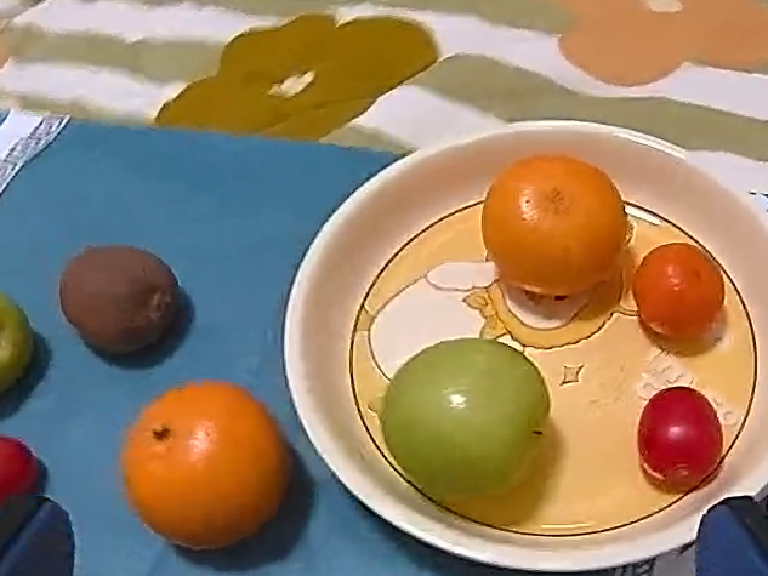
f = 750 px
If the cream oval bowl at column 441, row 181 were set centered on the green apple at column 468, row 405, would some of the green apple still show around it when seen from above?
no
Suppose a drawer is sized exactly for the cream oval bowl at column 441, row 181. Could the green apple go in it?
yes
